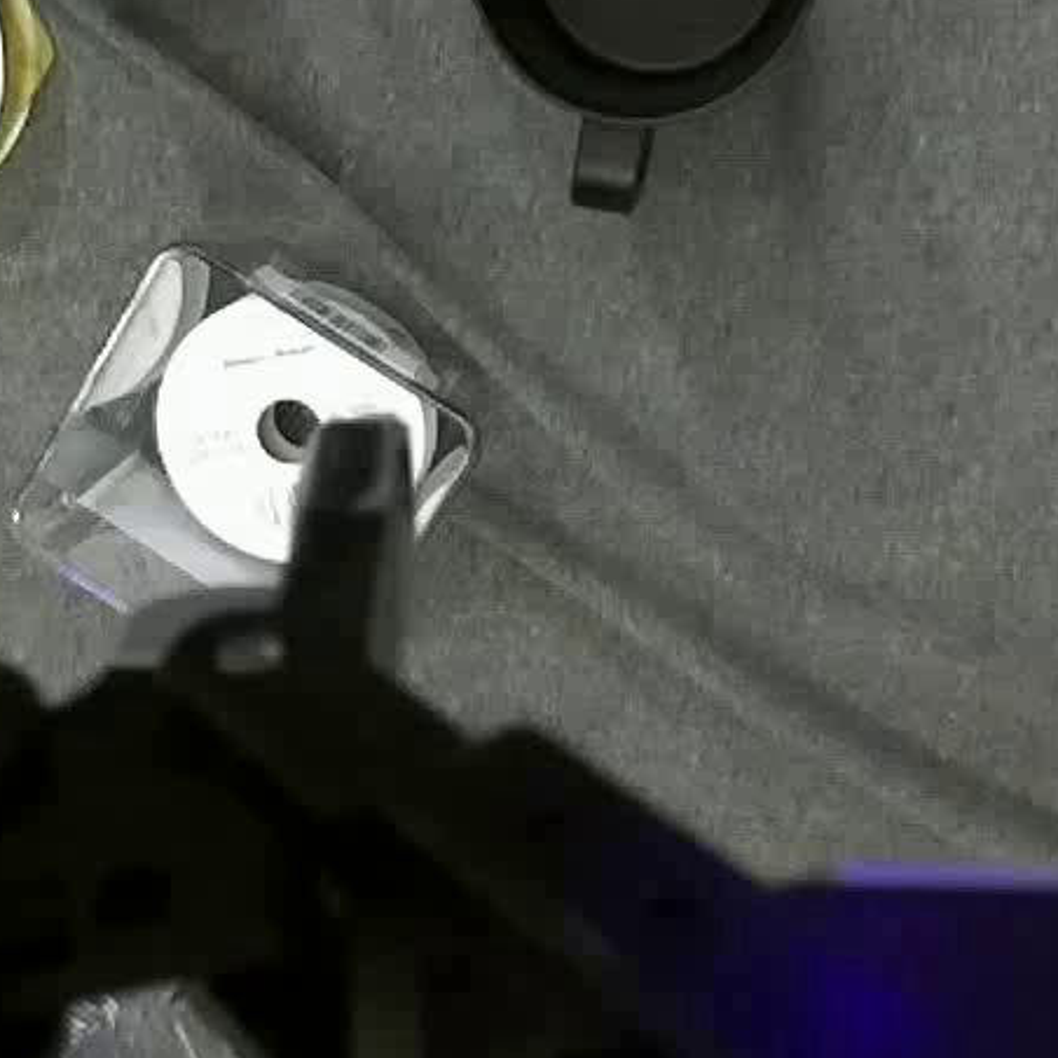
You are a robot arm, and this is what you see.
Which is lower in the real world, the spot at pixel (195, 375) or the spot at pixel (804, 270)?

The spot at pixel (804, 270).

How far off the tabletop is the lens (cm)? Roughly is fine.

49 centimeters.

